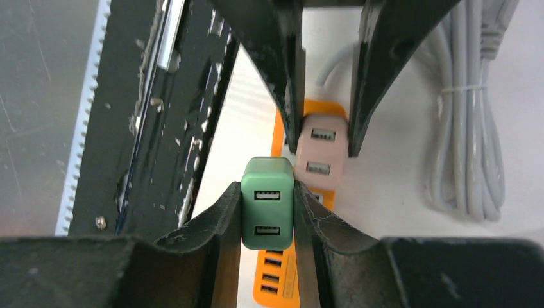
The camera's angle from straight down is 11°.
